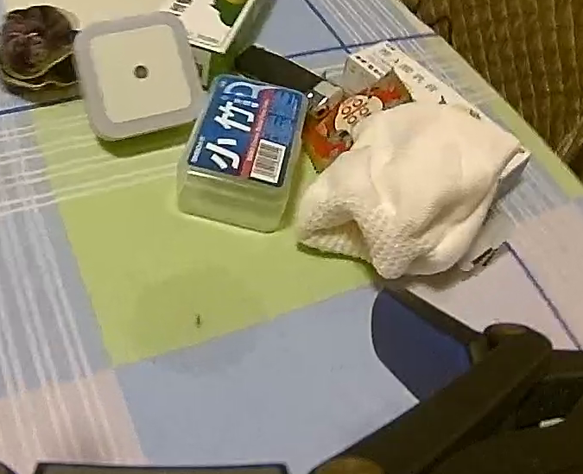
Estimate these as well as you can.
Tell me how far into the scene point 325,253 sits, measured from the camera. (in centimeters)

32.9 cm

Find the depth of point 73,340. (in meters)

0.268 m

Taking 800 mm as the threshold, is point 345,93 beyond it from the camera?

No

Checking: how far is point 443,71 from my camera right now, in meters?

0.452 m

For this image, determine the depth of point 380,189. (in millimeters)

293 mm

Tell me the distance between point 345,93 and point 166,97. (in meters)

0.105 m

